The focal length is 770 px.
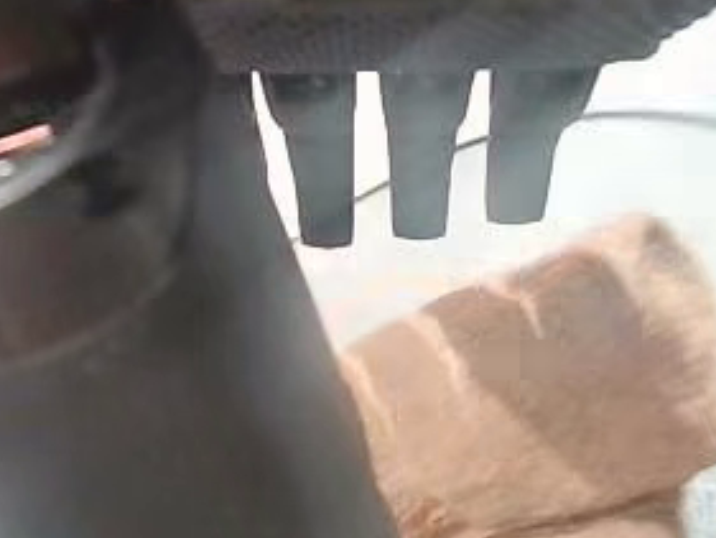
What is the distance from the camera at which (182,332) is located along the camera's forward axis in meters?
0.066

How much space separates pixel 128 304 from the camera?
6.2 centimetres

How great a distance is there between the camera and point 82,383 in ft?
0.207

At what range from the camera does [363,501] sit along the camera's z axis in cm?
9.3

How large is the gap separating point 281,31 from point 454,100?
29 mm

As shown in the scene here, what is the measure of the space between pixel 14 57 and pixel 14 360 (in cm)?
2.3

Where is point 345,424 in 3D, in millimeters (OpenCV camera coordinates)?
(-1, 18, 89)

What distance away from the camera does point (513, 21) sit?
0.065 m

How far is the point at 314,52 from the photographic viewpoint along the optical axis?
0.225 feet

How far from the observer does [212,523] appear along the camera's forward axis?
0.075 metres

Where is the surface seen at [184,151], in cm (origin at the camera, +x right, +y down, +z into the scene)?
(-1.4, -0.9, 6.1)

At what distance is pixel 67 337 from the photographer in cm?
6.1

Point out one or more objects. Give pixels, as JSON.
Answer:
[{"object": "cloth", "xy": [551, 409]}]

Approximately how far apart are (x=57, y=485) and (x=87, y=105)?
0.033 metres

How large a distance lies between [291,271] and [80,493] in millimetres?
28
